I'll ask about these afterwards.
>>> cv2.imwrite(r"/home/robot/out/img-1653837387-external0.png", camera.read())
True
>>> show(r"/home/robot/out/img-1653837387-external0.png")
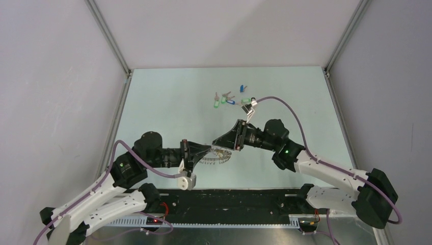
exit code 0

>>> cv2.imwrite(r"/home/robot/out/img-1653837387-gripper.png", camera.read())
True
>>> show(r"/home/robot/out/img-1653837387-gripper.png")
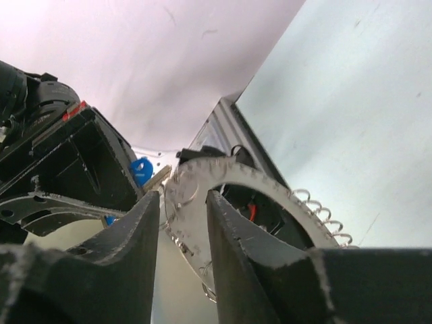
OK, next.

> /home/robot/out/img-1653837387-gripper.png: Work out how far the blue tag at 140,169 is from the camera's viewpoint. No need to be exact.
18 centimetres
